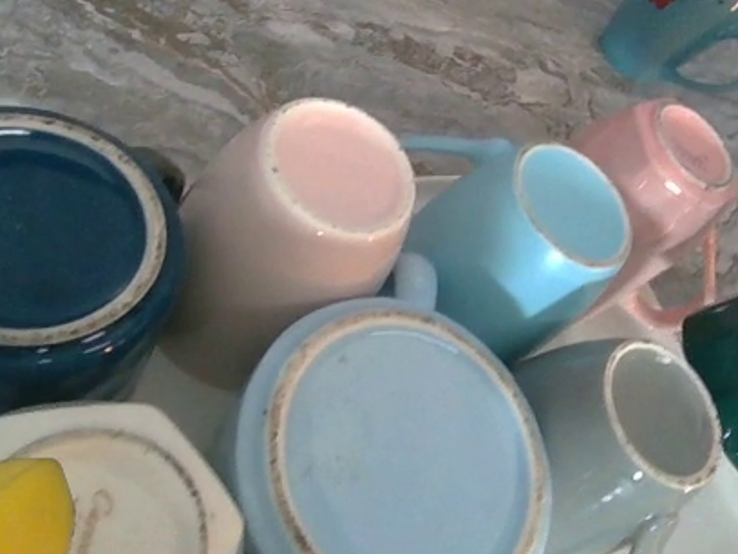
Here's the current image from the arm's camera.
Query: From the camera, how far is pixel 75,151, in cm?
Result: 20.4 cm
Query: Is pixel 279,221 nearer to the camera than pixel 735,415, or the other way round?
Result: pixel 279,221
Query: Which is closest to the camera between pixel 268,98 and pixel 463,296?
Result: pixel 463,296
